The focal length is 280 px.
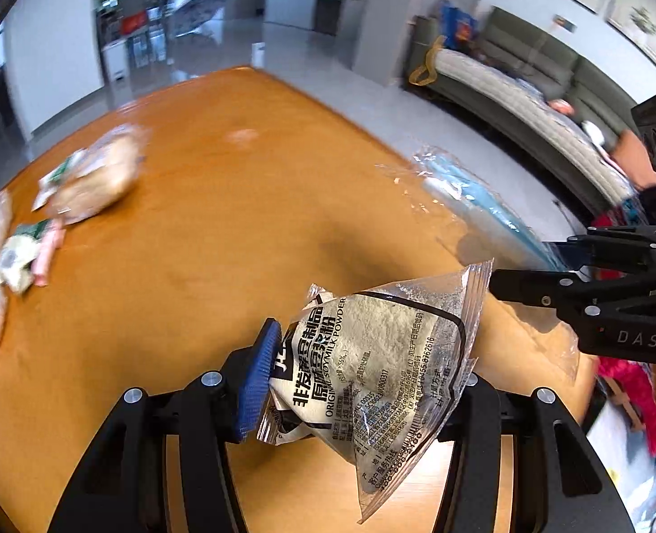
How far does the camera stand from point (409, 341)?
0.262ft

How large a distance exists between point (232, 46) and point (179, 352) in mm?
3006

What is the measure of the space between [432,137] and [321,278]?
4.296 feet

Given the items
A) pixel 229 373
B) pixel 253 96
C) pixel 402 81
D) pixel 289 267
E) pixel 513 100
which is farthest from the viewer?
pixel 402 81

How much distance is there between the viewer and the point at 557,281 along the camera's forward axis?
0.326 feet

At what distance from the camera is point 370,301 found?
9.3 cm

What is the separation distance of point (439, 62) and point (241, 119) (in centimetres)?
151.2

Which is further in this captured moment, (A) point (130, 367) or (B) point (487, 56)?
(B) point (487, 56)

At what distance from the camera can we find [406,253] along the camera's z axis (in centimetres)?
22.8

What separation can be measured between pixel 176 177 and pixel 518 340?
360 mm

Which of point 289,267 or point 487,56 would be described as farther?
point 487,56

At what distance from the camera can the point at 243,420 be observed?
0.220 feet

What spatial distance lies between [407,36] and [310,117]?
156.1 cm

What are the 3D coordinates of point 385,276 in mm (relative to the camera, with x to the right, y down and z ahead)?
(45, 8, 212)

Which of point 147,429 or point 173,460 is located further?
point 173,460

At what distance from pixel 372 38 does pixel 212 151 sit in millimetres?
1769

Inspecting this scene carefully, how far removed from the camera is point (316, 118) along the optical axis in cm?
32.8

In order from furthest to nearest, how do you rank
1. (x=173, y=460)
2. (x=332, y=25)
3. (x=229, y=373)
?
(x=332, y=25), (x=173, y=460), (x=229, y=373)

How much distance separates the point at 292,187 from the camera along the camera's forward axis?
25.0cm

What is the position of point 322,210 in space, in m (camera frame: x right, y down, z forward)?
(-0.005, -0.049, 0.240)

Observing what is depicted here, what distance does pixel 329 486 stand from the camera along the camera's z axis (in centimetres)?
12.7

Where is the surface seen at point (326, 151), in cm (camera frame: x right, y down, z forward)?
(-0.2, -12.6, 28.8)

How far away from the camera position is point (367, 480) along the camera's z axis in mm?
64
